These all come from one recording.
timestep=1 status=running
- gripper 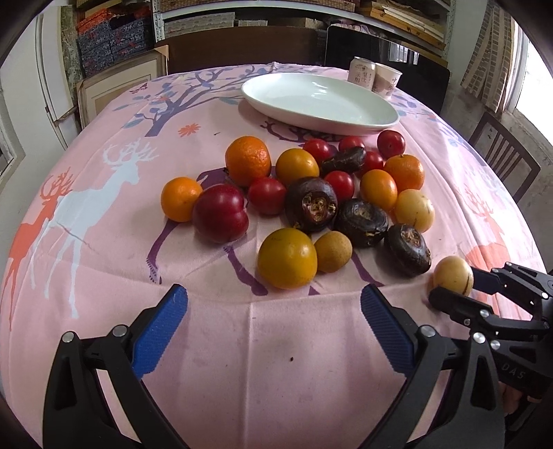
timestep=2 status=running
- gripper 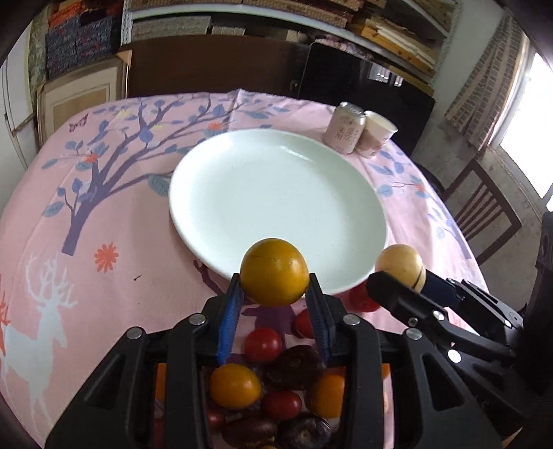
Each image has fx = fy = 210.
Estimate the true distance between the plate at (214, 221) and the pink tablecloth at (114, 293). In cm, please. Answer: 12.8 centimetres
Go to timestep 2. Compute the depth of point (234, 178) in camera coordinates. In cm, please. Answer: 26.1 centimetres
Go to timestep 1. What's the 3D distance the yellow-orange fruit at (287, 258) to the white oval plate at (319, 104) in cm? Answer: 31.3 centimetres
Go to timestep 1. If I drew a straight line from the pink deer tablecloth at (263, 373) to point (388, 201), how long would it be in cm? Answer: 16.1 centimetres
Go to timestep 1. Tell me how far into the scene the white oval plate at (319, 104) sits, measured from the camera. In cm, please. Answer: 31.6 centimetres
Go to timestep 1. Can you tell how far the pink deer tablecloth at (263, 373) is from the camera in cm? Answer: 10.2 centimetres
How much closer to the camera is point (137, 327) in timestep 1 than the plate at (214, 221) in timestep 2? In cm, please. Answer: 14.8 centimetres
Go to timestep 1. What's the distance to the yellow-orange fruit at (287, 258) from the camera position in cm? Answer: 11.7 centimetres
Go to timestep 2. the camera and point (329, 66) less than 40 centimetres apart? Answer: no
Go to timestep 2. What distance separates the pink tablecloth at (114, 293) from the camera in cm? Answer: 14.9 centimetres
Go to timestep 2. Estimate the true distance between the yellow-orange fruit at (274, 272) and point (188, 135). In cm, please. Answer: 31.4 centimetres
